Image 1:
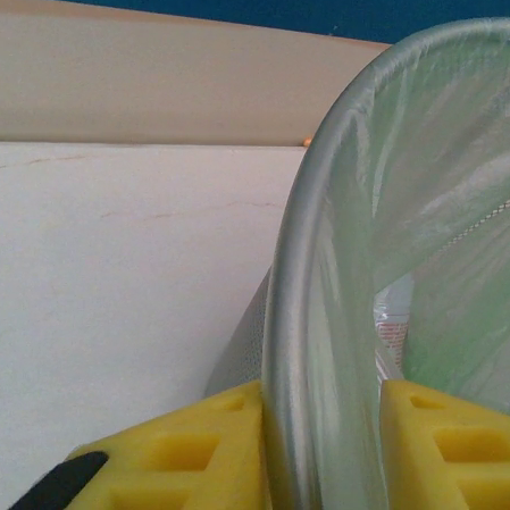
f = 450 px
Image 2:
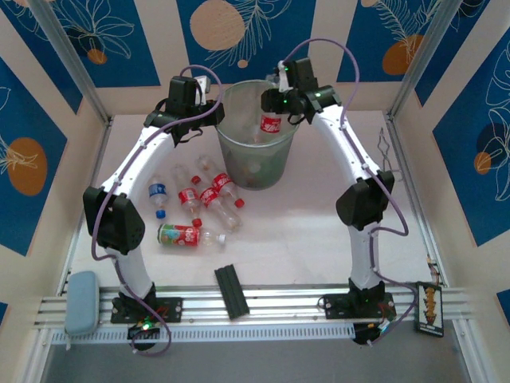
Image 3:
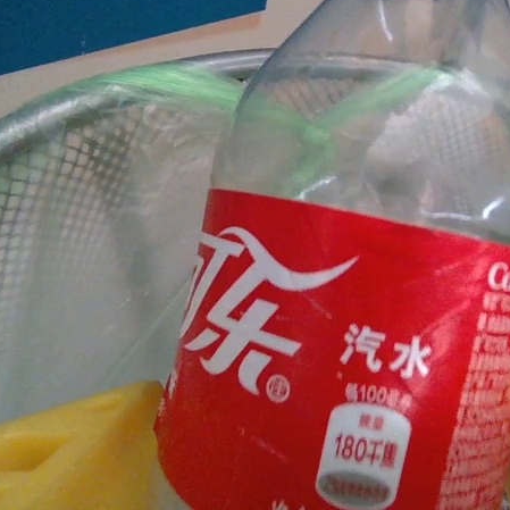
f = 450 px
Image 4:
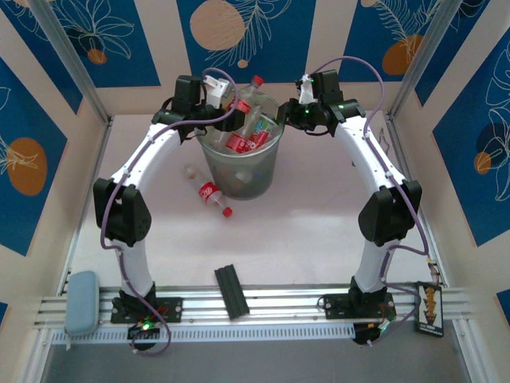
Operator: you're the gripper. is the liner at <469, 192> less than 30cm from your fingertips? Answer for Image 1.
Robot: yes
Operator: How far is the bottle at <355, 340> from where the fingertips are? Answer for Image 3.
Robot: 3.7cm
